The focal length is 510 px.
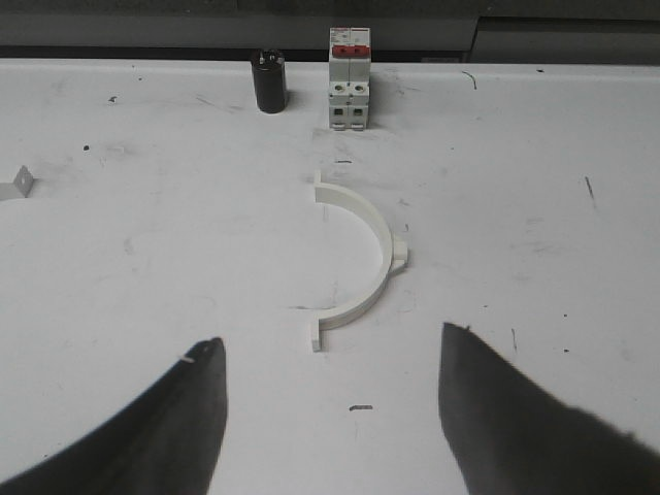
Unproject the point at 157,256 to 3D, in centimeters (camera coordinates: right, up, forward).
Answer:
(-13.3, -1.6, 40.1)

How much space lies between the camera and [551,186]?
0.434 m

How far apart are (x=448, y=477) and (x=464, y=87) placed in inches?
14.01

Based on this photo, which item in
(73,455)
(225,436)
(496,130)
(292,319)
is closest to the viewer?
(73,455)

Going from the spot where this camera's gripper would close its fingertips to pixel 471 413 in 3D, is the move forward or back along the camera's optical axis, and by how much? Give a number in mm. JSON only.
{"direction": "back", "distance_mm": 21}

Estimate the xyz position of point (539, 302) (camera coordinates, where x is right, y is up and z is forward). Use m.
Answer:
(0.156, -0.049, 0.375)

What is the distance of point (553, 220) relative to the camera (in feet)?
1.361

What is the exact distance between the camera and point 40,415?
33.4cm

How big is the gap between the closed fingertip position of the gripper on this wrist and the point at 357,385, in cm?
23.7

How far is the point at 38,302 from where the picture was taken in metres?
0.379

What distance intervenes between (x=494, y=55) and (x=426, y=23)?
8.2cm

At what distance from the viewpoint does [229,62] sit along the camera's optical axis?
527 millimetres

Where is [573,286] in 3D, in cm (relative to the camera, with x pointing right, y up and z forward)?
(18.4, -3.8, 38.2)

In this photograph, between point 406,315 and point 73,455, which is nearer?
point 73,455

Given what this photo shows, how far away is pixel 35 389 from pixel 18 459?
0.044m

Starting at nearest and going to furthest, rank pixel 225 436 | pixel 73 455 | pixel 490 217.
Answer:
pixel 73 455, pixel 225 436, pixel 490 217

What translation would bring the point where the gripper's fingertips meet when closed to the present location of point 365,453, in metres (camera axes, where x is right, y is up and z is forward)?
(0.021, -0.104, 0.202)

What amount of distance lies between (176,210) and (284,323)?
0.454ft

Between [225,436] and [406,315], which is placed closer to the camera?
[225,436]

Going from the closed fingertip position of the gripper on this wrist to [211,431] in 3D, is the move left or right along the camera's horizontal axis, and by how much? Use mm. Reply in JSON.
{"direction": "left", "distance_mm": 26}

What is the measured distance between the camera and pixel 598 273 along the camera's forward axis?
38.7 cm

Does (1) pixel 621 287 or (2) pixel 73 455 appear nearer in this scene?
(2) pixel 73 455

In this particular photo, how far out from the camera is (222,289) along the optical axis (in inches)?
15.11

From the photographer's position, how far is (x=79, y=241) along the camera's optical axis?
0.408 meters

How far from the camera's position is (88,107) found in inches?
19.40

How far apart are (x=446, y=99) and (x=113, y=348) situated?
36.4 cm
